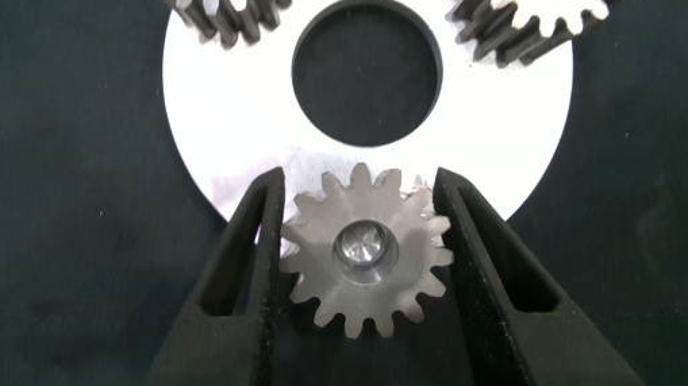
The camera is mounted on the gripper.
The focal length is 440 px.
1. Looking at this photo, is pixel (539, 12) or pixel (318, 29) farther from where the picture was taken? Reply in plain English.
Pixel (318, 29) is the farther one.
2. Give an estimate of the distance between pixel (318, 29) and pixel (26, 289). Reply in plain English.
My estimate is 14.1 centimetres.
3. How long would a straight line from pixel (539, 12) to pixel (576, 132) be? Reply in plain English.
About 5.0 centimetres apart.
